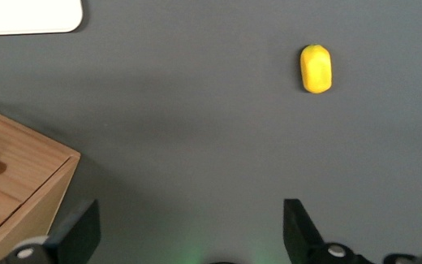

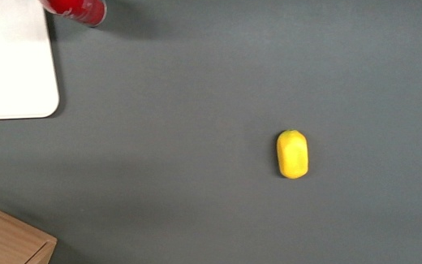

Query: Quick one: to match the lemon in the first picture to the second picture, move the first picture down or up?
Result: Down
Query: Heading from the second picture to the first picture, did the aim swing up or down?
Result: Down
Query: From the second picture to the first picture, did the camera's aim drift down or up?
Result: Down
